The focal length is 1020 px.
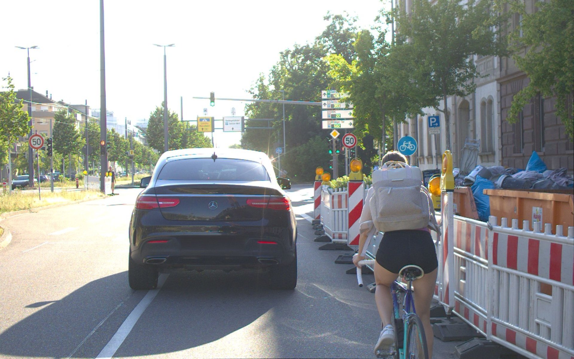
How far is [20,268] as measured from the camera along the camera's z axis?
589 inches

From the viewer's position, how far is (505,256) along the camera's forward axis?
7.93m

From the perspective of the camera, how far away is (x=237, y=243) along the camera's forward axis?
37.0ft

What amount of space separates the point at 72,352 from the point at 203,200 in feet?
11.1

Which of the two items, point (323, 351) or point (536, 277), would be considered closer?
point (536, 277)

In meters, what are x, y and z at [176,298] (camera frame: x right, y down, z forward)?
(-1.25, 1.40, 11.75)

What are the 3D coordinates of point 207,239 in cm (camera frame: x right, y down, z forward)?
(-83, 67, 1099)

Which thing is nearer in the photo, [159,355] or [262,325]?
[159,355]

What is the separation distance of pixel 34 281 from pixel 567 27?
30.4 feet

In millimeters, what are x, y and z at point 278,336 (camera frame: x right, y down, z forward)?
(-59, 1426, 9153)

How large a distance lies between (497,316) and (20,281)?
282 inches

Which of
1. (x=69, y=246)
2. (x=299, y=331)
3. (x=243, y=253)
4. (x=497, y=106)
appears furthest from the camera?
(x=497, y=106)

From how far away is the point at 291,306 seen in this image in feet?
36.7

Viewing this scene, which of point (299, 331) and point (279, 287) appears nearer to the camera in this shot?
point (299, 331)

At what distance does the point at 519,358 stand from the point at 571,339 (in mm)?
1330

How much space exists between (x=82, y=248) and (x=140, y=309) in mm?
8542

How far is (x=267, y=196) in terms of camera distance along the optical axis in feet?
37.4

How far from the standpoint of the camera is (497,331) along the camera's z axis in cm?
801

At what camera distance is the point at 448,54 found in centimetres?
2823

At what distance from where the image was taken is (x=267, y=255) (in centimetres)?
1131

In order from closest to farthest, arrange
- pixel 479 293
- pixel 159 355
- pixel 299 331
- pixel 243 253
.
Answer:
pixel 159 355, pixel 479 293, pixel 299 331, pixel 243 253

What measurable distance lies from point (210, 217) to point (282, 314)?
1.44 metres

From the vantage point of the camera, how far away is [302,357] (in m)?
8.15
